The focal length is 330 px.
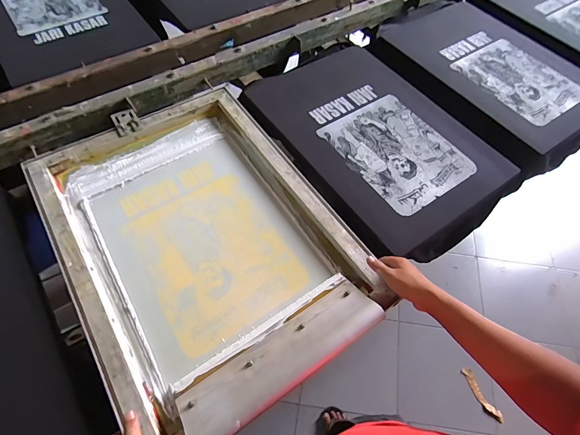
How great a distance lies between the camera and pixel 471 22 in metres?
1.076

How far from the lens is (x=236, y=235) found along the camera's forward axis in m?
0.662

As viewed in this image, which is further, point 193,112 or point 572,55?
point 572,55

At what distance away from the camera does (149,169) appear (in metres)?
0.751

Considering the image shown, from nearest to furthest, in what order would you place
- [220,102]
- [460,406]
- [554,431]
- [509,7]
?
[554,431]
[220,102]
[509,7]
[460,406]

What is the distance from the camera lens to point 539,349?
1.233ft

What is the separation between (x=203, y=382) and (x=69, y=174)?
54.6 centimetres

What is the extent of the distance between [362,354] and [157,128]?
121.5cm

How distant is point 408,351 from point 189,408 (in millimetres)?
1164

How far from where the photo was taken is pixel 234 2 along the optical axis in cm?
112.6

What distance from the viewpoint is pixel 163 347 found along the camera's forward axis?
54.8cm

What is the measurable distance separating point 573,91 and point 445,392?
1.155 metres

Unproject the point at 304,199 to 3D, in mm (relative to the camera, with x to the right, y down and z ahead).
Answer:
(33, -35, 674)

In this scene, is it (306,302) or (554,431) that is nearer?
(554,431)

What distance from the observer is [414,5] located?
1.122 m

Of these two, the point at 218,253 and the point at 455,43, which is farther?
the point at 455,43

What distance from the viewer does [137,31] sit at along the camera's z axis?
1.049 m

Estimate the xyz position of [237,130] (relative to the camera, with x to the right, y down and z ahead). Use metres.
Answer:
(-0.121, -0.202, 0.802)

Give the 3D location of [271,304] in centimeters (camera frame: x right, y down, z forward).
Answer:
(-3.0, 15.7, 57.9)

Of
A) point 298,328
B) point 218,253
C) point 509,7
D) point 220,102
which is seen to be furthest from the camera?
point 509,7

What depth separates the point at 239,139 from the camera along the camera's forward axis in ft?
2.603

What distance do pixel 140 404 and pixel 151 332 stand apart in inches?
4.49

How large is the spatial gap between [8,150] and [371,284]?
813 mm
